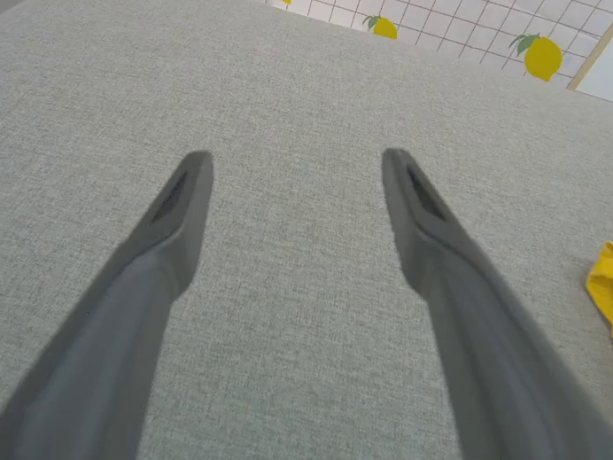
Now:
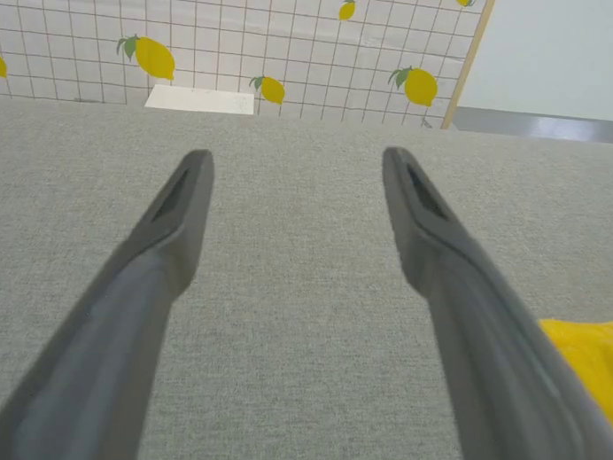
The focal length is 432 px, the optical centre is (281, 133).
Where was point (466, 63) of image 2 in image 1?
[601, 42]
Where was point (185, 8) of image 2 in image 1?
out of view
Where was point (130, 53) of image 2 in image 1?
out of view
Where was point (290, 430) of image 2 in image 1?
hidden
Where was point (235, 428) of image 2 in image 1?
[378, 271]
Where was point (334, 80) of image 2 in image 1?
[452, 33]
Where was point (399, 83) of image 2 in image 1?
[521, 50]
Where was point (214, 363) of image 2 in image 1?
[360, 219]
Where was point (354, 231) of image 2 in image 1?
[492, 151]
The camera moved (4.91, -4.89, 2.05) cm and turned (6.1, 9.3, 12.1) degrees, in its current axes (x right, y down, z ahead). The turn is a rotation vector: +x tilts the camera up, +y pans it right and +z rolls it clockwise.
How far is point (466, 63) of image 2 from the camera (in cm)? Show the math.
Match in image 1: (601, 42)
Lens distortion: too large to triangulate
Depth ≈ 93.8 cm
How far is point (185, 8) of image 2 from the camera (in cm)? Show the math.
Match in image 1: out of view, so can't triangulate
Depth ≈ 84.6 cm
